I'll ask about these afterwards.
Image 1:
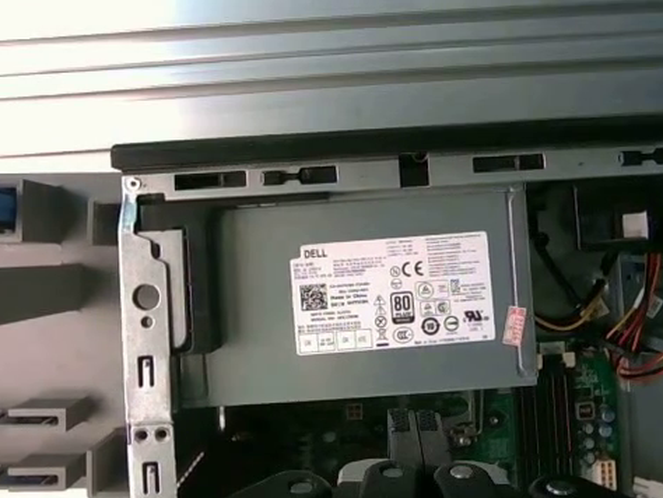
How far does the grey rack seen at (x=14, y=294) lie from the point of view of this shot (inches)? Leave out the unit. 12.1
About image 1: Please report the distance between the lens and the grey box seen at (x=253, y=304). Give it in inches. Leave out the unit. 8.6
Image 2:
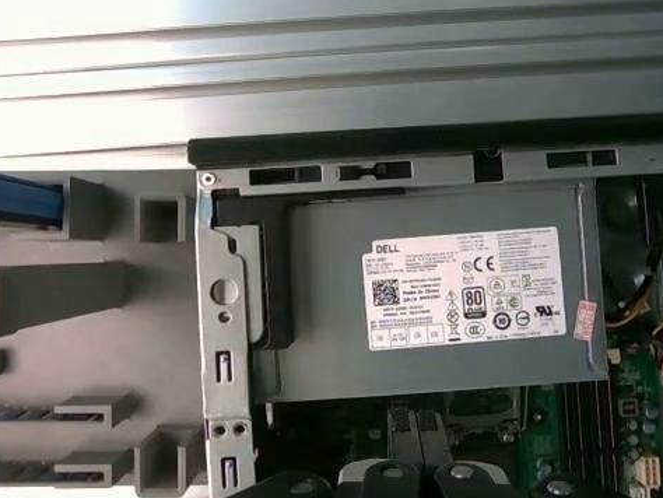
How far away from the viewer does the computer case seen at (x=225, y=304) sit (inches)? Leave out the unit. 8.1
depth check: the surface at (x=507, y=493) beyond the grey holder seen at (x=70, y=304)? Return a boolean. false
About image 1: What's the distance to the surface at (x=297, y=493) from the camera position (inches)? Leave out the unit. 4.2
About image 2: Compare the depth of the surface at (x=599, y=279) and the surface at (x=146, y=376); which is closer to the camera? surface at (x=599, y=279)
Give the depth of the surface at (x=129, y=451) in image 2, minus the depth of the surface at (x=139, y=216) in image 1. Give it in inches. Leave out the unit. 6.7
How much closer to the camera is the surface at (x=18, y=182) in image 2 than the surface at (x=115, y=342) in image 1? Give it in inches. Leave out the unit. 3.0
